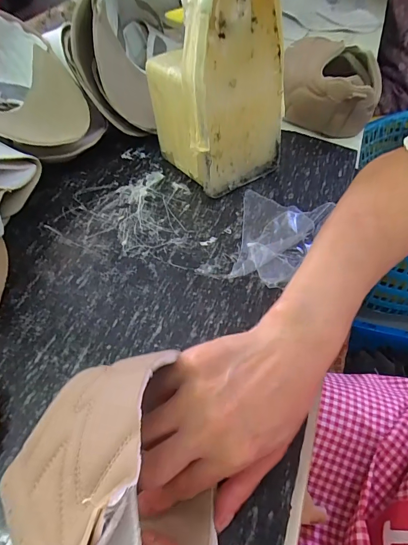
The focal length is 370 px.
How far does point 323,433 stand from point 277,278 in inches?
6.62

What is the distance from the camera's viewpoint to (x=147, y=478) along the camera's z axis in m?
0.19

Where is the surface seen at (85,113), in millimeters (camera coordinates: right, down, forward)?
(-138, -185, 461)

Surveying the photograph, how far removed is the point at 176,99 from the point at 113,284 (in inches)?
7.84

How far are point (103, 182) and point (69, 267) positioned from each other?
0.14 meters

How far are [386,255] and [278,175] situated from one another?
226 mm

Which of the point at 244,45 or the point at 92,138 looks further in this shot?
the point at 92,138

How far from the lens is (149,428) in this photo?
20.0 cm

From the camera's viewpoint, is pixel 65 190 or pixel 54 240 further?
pixel 65 190

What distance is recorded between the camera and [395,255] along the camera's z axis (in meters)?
0.28

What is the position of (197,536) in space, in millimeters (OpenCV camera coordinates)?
(-4, 155, 202)

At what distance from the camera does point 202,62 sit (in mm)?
333

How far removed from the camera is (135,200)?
0.44m

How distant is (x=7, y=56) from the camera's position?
49.2 centimetres

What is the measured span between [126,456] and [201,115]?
31.8cm

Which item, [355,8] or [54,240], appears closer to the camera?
[54,240]

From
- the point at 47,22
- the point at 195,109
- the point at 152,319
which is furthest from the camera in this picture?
the point at 47,22

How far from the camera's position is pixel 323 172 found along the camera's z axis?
1.522ft

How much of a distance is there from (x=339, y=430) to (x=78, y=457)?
29.2cm

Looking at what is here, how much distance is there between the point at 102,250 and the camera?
1.273ft

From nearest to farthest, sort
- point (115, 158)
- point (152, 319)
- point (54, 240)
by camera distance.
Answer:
point (152, 319) → point (54, 240) → point (115, 158)

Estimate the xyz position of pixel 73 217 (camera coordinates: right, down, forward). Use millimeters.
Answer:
(-144, -59, 425)

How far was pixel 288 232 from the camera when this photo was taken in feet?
1.28
